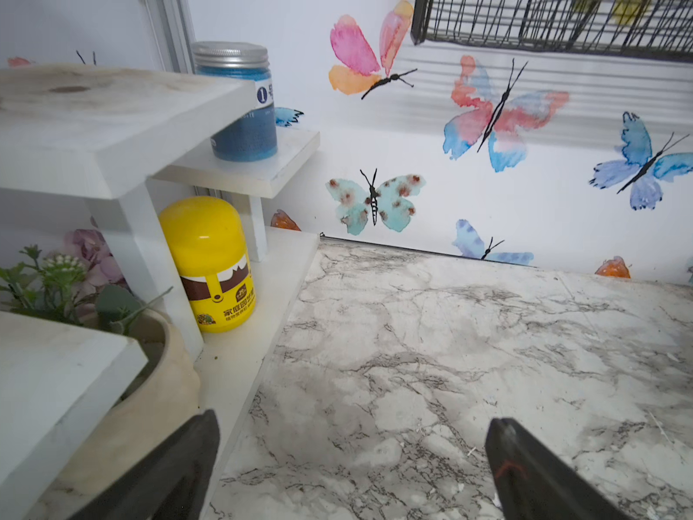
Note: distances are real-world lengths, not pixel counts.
How far apart, point to point, are the point at (342, 337) and the point at (653, 480)? Reply in plain English. -> Around 29.4 centimeters.
Tell me how far into the scene the point at (276, 161) sits, measured from the camera. Reply in plain English. -> It's roughly 28.9 centimeters from the lens.
Estimate how far the point at (439, 106) lies from the point at (581, 174) in the physical scene. Reply in plain English. -> 21.7 centimeters
I need the depth offset of the point at (581, 174) relative to the point at (653, 480), please. Reply in plain English. -> Approximately 16.2 centimeters.
Work out which of the point at (342, 337) and the point at (447, 171) is closer to the camera. Reply in plain English. -> It looks like the point at (342, 337) is nearer.
Say how far the point at (447, 171) is from the point at (276, 161). Reply in plain English. -> Roughly 25.7 centimeters.
Give the depth of the point at (439, 106) relative to the camera. Reply in plain English. -> Approximately 38.5 centimeters.
